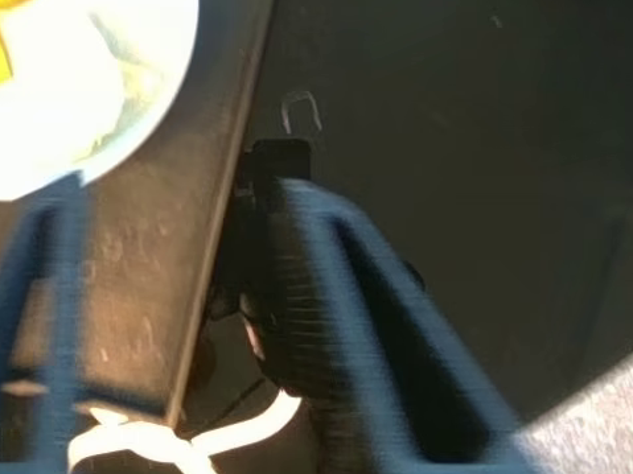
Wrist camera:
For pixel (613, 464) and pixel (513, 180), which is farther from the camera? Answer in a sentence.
I think pixel (613, 464).
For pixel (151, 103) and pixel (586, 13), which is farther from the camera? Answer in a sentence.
I think pixel (586, 13).
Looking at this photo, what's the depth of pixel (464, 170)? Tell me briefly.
Depth: 317 millimeters.
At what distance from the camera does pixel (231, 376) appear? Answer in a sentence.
The camera is 317 millimeters from pixel (231, 376).
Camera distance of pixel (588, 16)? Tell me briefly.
Roughly 314 millimeters.
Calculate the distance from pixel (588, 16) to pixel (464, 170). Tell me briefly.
About 65 millimeters, straight-line.
